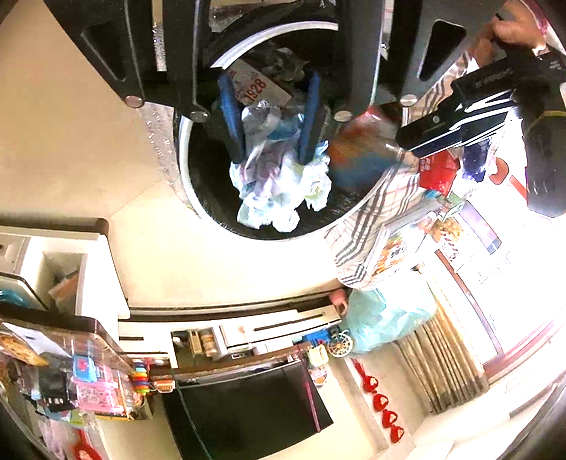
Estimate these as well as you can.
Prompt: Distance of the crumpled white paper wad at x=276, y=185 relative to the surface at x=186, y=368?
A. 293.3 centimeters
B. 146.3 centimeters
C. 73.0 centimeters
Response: B

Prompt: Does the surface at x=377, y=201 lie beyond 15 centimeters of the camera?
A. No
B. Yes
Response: B

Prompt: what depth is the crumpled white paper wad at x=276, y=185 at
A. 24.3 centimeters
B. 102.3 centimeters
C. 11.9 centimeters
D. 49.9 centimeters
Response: C

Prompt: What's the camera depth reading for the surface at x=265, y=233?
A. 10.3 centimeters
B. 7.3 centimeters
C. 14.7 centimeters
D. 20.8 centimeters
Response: D

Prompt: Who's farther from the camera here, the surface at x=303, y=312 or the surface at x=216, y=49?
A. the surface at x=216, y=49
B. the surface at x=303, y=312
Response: B

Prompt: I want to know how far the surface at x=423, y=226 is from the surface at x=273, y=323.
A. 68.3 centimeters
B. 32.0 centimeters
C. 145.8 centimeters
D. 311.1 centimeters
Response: C

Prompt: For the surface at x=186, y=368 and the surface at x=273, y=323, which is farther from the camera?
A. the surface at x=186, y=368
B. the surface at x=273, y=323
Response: B

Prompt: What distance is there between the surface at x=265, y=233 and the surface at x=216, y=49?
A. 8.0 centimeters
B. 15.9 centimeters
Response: B

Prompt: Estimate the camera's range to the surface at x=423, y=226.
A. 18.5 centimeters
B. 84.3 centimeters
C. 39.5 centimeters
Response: C

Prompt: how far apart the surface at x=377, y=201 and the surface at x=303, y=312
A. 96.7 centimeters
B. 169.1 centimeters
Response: B

